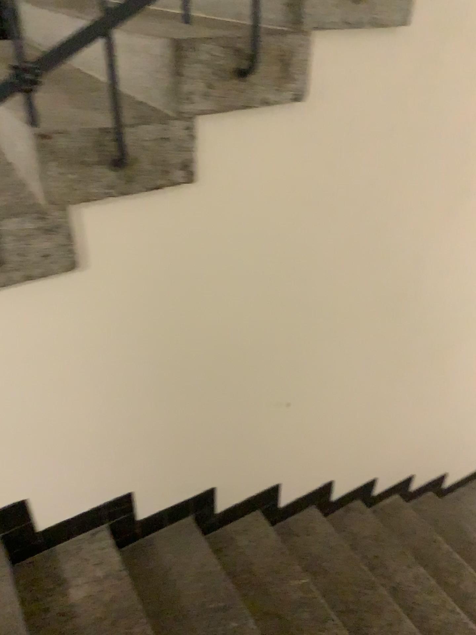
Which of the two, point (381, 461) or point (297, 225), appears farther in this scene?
point (381, 461)

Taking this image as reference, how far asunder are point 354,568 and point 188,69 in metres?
1.97

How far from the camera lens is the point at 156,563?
5.75 ft

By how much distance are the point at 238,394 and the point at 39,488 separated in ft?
2.16

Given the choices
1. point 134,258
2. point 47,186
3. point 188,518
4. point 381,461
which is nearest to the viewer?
point 47,186

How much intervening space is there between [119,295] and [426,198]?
1046 mm

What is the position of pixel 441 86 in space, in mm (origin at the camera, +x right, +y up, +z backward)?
(580, 636, -1492)

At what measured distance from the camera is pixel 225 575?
6.02ft

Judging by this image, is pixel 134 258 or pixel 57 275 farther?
pixel 134 258

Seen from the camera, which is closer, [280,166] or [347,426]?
[280,166]

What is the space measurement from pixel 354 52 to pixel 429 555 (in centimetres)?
224

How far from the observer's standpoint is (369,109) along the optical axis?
1.42m

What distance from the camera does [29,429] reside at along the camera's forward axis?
1.38m

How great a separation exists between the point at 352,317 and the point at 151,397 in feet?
2.49

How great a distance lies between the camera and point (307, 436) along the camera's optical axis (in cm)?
207

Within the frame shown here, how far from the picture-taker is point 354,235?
5.40 feet

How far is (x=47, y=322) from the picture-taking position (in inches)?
49.1

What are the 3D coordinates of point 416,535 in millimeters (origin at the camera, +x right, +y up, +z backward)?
(886, -1111, -2592)

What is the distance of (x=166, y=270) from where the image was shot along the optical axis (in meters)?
1.34

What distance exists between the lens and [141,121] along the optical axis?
114 cm

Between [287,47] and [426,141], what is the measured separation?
59 centimetres

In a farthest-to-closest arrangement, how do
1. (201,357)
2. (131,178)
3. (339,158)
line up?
(201,357) → (339,158) → (131,178)

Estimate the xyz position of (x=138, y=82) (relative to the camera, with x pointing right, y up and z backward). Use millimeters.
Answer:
(-221, 515, -1182)
